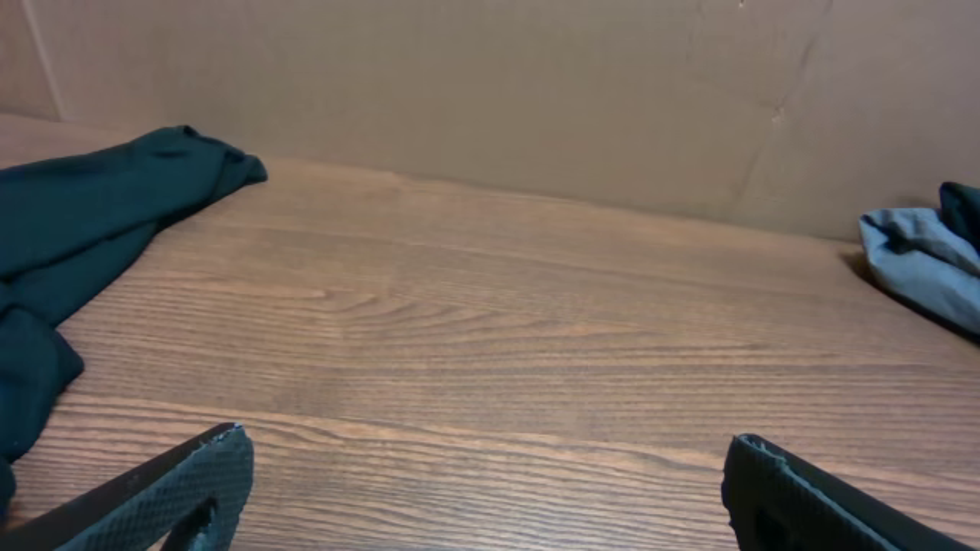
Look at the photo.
With respect to the fingers, the black garment near (89,204) is located on the left.
The black garment near (89,204) is at a depth of 381 mm.
